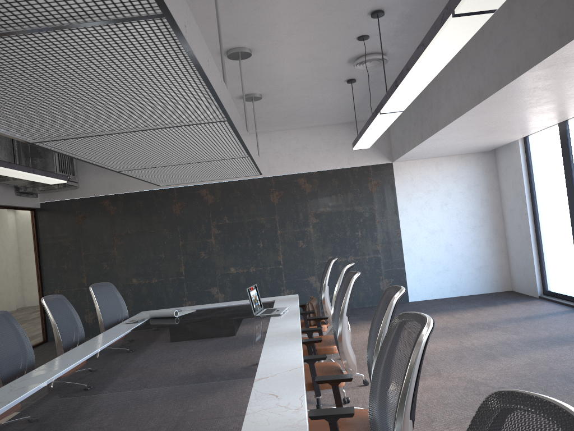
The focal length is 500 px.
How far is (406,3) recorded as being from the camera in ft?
14.0

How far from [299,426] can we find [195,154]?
3.07 meters

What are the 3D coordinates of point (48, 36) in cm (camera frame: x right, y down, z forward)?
(-86, -64, 179)

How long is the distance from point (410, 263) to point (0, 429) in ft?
24.8

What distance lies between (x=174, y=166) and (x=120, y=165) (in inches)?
23.9

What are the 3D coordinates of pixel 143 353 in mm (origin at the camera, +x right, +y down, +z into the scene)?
(-1048, 1012, 3639)

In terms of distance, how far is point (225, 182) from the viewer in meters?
9.09

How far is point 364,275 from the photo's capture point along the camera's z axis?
9.01m

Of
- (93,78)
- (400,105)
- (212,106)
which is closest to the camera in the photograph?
(93,78)

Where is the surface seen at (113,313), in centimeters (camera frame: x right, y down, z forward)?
(-198, 112, 567)

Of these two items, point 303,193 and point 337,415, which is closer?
point 337,415

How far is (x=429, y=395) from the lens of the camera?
4.23 m

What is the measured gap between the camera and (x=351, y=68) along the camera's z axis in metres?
5.91

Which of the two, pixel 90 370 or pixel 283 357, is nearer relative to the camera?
pixel 283 357

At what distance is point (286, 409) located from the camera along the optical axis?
217 cm

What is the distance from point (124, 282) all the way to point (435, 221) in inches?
227

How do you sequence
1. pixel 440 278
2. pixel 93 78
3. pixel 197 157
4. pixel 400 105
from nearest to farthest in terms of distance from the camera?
pixel 93 78 < pixel 400 105 < pixel 197 157 < pixel 440 278

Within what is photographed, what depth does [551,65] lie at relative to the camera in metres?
3.77

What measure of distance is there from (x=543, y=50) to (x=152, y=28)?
297 cm

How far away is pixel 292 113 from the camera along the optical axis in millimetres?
7860

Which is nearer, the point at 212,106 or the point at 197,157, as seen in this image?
the point at 212,106

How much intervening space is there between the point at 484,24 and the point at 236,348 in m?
3.57

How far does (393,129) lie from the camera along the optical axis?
28.4 ft
